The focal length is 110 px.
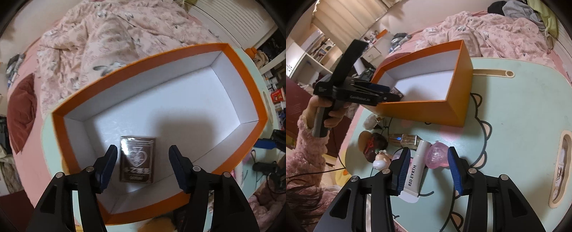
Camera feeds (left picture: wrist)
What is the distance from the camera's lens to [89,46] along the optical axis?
0.30 m

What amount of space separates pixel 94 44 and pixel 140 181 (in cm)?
41.5

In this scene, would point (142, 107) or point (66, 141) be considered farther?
point (142, 107)

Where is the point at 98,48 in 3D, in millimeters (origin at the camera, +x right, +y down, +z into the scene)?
(-139, -227, 275)

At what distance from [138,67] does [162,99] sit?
0.209 ft

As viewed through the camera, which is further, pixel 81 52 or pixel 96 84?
pixel 81 52

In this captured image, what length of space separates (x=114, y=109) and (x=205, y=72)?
16.1 centimetres

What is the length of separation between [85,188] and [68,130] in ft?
0.25

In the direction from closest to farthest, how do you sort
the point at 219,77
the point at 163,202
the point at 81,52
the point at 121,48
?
1. the point at 163,202
2. the point at 219,77
3. the point at 121,48
4. the point at 81,52

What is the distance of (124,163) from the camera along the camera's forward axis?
0.13 metres

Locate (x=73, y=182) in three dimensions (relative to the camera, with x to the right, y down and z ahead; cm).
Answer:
(-5.2, 4.8, 6.1)

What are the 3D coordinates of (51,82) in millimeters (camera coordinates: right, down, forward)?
(-417, -171, 356)

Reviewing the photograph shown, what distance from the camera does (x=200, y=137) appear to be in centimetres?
14.0

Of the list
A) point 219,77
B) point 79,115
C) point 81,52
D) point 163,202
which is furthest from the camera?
point 81,52

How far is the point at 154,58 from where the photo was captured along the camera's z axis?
98 millimetres

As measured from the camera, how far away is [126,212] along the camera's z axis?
3.08 inches

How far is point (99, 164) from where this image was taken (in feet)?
0.27

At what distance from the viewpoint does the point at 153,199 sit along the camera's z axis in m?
0.09

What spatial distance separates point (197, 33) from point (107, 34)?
417 millimetres

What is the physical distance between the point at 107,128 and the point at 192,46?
5.93 inches

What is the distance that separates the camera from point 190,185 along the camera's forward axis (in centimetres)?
6.1

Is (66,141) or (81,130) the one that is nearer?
(66,141)

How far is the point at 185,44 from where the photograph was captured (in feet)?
1.29
